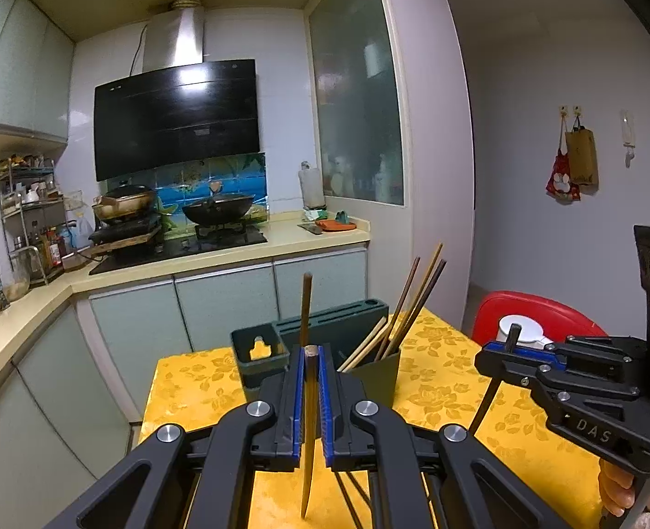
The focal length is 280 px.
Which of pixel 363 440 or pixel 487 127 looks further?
pixel 487 127

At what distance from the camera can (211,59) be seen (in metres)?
1.16

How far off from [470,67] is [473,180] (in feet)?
5.39

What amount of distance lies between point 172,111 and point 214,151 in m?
0.31

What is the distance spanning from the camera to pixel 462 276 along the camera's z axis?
1014 millimetres

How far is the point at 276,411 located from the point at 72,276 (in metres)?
1.27

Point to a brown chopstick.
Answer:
[308, 440]

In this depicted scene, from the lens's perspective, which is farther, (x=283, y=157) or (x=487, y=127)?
(x=487, y=127)

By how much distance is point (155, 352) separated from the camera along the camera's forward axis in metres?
0.92

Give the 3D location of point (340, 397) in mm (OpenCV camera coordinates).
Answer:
(6, 44, 87)

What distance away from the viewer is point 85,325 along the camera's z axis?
0.79m

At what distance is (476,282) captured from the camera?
2.21 metres

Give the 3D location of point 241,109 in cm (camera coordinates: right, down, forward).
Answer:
(-39.2, -76.0, 119.7)

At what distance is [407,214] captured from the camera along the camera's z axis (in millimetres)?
867

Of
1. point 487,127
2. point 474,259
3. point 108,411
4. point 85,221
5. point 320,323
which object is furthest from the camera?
point 474,259

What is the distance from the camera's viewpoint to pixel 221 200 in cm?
102.5

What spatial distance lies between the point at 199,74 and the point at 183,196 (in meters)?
0.65

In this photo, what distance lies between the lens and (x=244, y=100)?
118.6 cm
